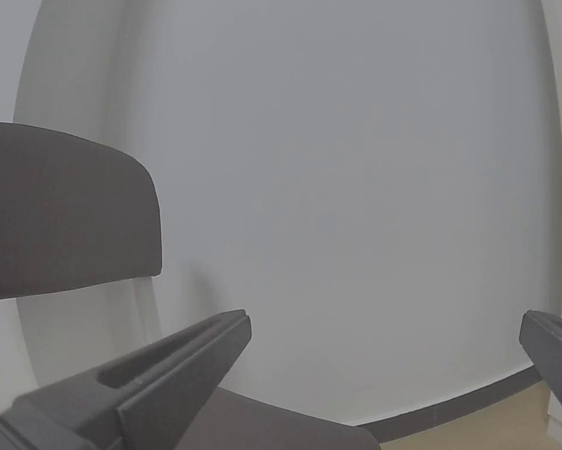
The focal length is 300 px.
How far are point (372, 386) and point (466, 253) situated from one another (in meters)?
0.441

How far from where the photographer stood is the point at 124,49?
640 millimetres

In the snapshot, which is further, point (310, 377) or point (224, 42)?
point (310, 377)

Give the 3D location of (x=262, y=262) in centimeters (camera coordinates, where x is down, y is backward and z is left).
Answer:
(8.3, -69.6, 4.3)

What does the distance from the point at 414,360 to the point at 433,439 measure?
0.896ft

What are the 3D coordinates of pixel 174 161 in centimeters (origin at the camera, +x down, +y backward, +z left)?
(-13.3, -67.0, 24.0)

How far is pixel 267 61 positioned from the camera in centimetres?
64.6

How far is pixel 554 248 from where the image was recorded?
70.9 centimetres

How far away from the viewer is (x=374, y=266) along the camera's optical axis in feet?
2.298

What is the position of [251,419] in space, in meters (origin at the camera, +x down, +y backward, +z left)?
(0.253, -0.378, 0.052)

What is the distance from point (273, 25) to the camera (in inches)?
25.03

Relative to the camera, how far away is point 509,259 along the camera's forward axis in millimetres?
709

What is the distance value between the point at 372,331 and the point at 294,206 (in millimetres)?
366

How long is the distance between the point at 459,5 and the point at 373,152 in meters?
0.561

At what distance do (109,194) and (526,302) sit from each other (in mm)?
1080

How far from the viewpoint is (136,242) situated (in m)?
0.478

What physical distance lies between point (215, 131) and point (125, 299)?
1.419 ft

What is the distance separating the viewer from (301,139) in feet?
2.189

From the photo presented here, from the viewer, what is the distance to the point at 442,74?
649 mm
